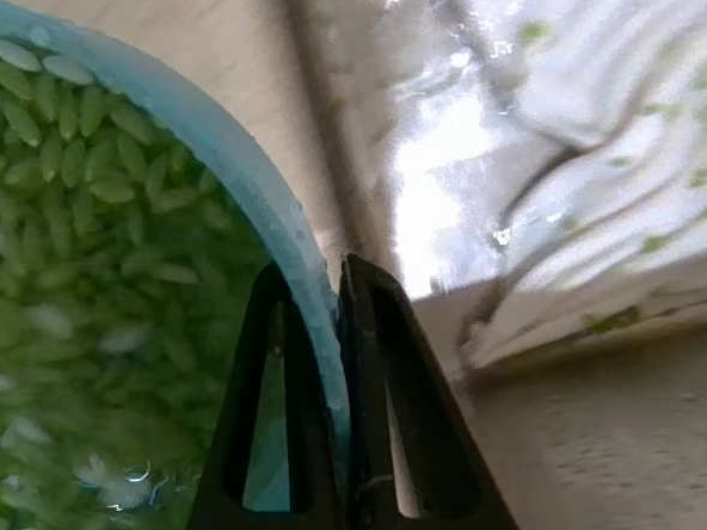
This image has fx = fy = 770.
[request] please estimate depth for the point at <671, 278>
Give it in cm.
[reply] 37.8 centimetres
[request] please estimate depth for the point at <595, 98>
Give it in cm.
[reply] 35.2 centimetres
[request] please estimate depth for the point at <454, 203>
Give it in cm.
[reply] 36.3 centimetres
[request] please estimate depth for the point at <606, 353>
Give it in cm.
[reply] 40.3 centimetres
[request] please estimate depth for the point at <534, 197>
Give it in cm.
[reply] 36.0 centimetres
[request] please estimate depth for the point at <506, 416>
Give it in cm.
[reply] 38.5 centimetres
